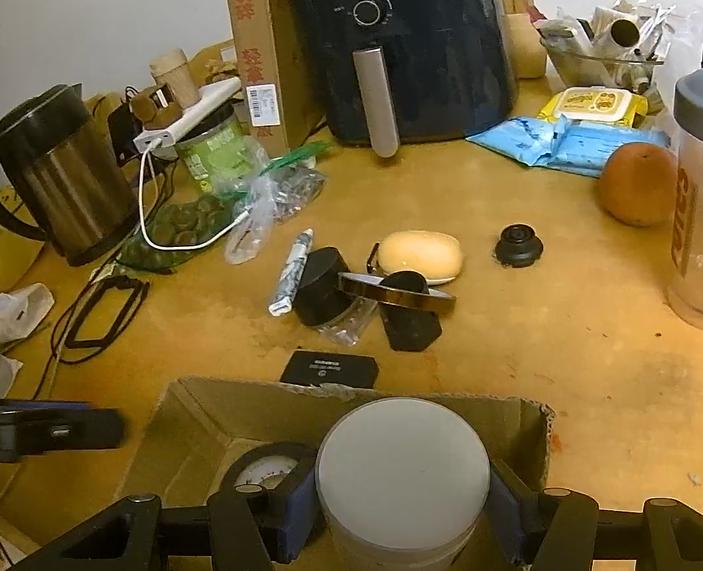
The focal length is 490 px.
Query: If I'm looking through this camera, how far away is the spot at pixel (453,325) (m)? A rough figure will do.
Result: about 0.37 m
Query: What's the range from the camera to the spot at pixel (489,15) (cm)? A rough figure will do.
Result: about 51 cm
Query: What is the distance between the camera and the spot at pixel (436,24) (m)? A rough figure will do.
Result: about 0.50 m
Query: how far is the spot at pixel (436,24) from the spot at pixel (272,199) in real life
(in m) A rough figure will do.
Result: about 0.28 m
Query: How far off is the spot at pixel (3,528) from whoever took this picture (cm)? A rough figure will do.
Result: about 35 cm
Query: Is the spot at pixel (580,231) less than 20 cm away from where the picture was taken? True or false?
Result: false
